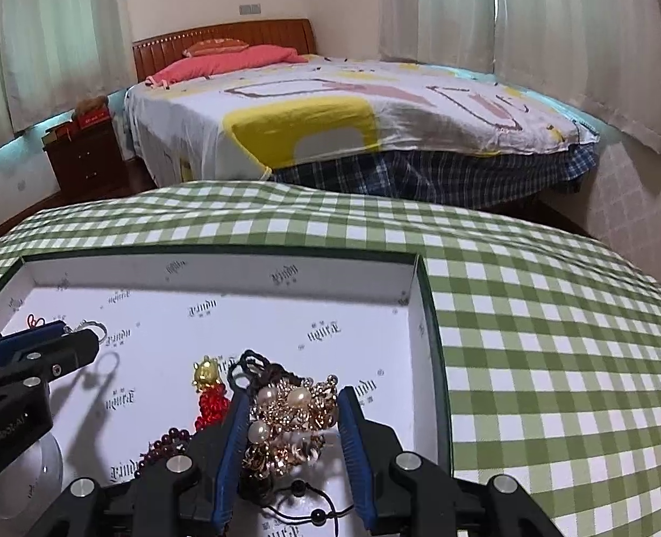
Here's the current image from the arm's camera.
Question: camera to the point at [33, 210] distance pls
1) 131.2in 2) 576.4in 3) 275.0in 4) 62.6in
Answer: 4) 62.6in

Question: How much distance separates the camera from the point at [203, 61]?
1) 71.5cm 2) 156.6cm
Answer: 2) 156.6cm

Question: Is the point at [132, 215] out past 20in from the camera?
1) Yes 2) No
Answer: 2) No

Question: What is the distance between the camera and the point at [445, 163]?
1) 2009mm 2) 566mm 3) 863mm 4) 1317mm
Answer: 2) 566mm

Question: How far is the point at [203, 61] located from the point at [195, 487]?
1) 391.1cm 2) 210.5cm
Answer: 2) 210.5cm

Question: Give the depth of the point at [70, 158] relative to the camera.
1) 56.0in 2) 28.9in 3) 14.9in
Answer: 1) 56.0in

